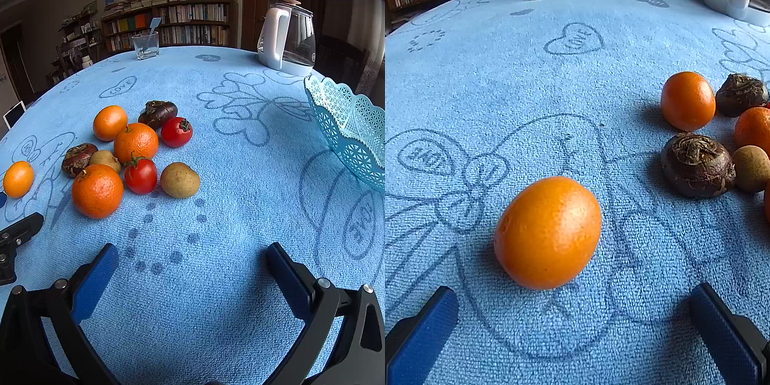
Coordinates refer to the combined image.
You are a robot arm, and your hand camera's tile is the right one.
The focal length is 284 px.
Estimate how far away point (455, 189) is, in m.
0.14
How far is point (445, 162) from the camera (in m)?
0.15
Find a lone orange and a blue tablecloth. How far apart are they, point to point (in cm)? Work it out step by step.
Lone orange: pixel (547, 232), depth ~ 9.1 cm
Blue tablecloth: pixel (530, 64), depth ~ 22.1 cm
Gap across the image ~ 13.5 cm
Depth gap = 22.1 - 9.1 = 13.0 cm
Distance = sqrt(gap across the image**2 + depth gap**2) = sqrt(13.5**2 + 13.0**2) = 18.7 cm
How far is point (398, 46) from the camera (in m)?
0.27
